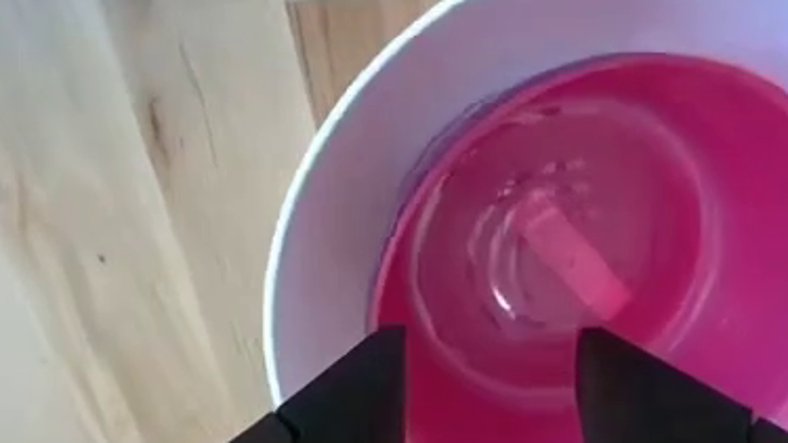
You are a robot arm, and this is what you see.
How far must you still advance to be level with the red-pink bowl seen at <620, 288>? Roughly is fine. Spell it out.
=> eighty-seven millimetres
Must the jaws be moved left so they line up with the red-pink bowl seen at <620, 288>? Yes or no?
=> no
